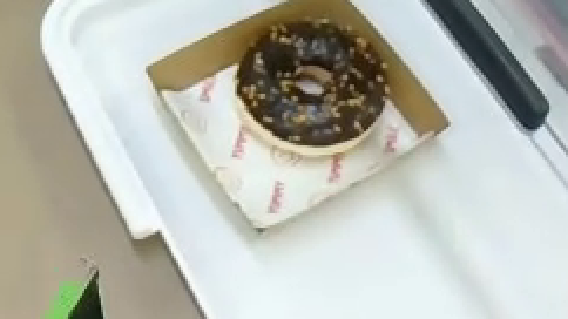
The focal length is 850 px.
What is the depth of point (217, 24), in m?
0.56
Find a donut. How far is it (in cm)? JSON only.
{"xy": [313, 83], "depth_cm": 52.7}
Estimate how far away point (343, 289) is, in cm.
47.5
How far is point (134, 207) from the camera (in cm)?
46.5
